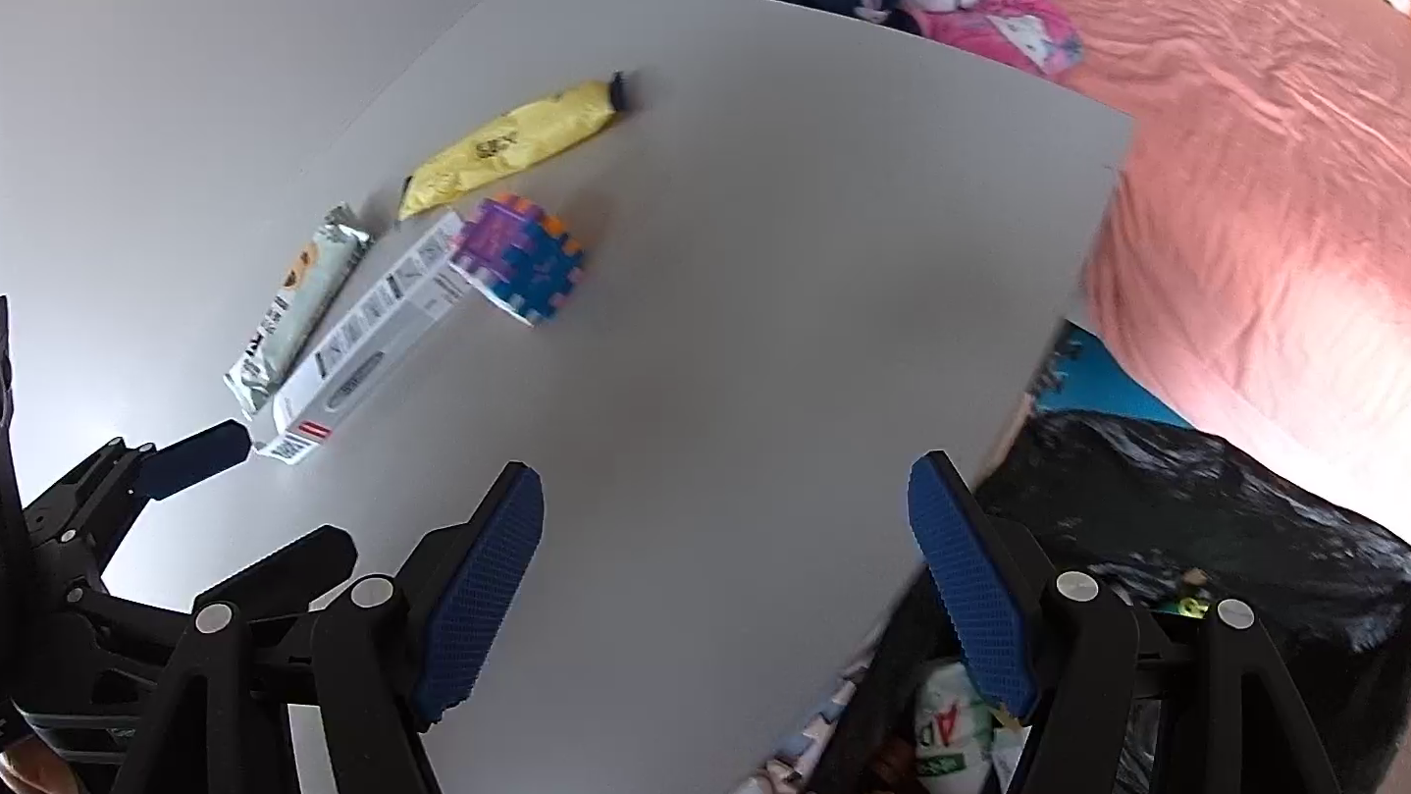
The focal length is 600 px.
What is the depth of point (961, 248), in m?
0.218
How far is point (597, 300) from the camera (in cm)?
25.1
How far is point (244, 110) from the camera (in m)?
0.331
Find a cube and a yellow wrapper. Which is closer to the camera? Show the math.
Cube: pixel (515, 252), depth ≈ 22.5 cm
Yellow wrapper: pixel (553, 124), depth ≈ 29.0 cm
Compare the depths: 22.5 < 29.0
Closer to the camera: cube
